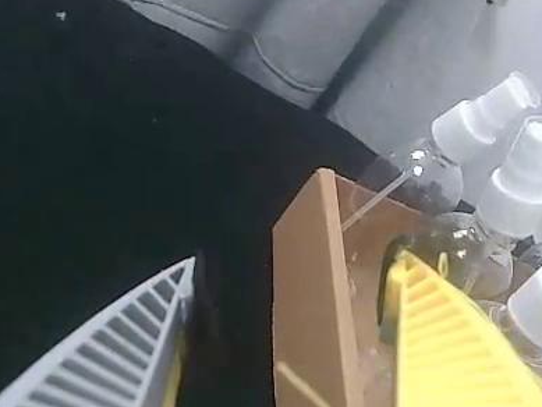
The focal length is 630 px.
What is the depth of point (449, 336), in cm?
10.6
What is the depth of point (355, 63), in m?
0.708
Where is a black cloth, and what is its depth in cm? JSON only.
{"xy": [45, 148], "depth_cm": 31.5}
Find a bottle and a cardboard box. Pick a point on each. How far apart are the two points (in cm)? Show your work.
Bottle: pixel (420, 176), depth ≈ 27.6 cm
Cardboard box: pixel (318, 336), depth ≈ 25.2 cm
Offset across the image ≈ 7.8 cm
Depth offset = 27.6 - 25.2 = 2.4 cm
Total distance = √(offset across the image² + depth offset²) = √(7.8² + 2.4²) = 8.2 cm
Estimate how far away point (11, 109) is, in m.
0.324
